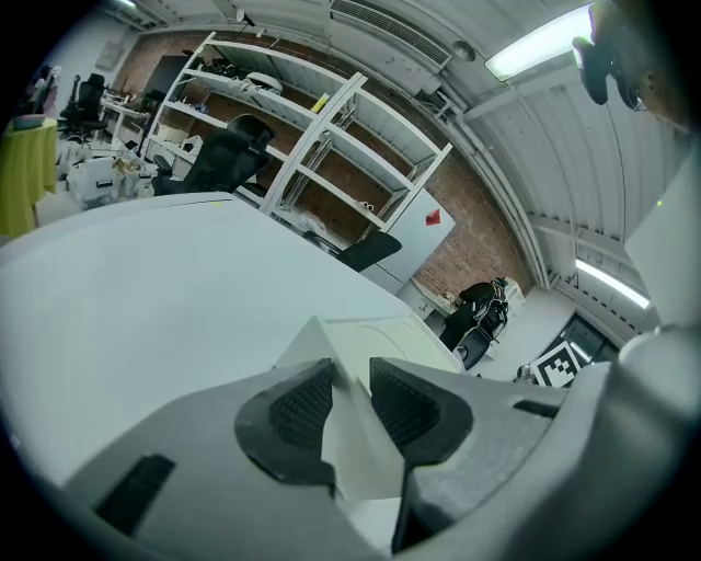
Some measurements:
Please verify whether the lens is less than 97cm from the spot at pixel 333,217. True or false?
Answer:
false
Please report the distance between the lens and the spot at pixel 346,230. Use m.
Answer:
Looks like 2.186m.
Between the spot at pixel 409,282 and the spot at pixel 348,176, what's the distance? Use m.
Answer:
Looks like 1.603m.
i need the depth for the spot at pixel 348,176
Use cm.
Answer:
I'd say 189.0cm.
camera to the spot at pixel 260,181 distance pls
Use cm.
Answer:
About 177.6cm.
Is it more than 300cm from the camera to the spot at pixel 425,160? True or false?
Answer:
false
